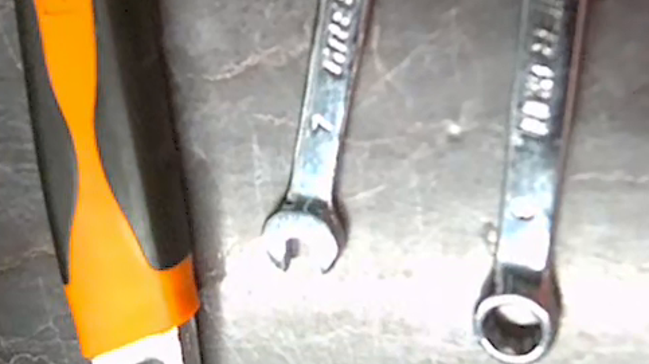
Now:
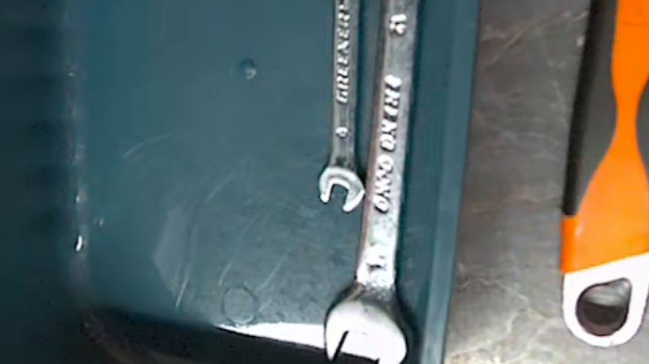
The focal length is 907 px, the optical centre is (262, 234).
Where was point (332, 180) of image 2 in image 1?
out of view
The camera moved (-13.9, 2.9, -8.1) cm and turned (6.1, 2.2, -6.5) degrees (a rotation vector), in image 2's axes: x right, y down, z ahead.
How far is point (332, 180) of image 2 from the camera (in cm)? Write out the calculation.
Same point in image 1: out of view, so can't triangulate
Estimated depth: about 29.7 cm
